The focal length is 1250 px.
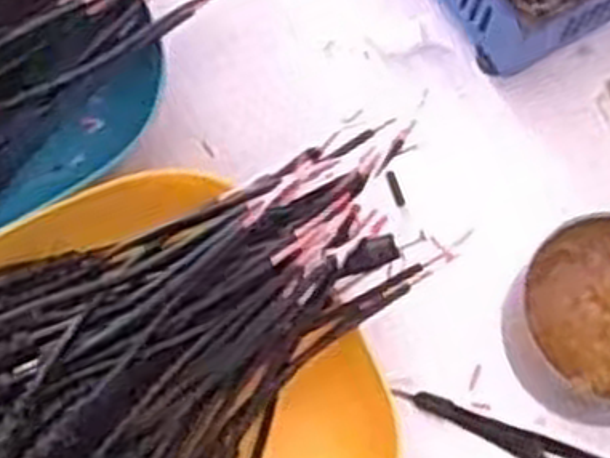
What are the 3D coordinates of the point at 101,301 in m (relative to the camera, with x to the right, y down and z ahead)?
(-0.061, 0.022, 0.376)

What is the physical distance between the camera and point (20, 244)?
1.258 feet

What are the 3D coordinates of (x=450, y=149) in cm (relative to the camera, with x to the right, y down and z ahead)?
(5.1, -2.8, 44.1)

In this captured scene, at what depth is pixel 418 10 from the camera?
45.3 cm

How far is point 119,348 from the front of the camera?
1.219 feet

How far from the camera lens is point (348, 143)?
386 millimetres

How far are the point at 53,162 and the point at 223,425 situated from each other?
0.11 meters

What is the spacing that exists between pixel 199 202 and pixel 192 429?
72 millimetres

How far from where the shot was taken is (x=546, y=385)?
0.39m

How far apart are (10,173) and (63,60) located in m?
0.04

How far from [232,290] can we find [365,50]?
4.74 inches

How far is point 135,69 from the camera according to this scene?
16.49 inches

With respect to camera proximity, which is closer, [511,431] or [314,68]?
[511,431]

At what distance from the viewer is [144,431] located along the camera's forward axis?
14.47 inches

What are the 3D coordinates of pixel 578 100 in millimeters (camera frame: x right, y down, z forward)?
(98, -46, 451)

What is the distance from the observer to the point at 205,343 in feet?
1.22

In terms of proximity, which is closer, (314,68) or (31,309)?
(31,309)

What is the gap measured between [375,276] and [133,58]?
0.11m

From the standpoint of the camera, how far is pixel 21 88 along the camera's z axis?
41.0cm

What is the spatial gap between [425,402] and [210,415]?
7.4 centimetres
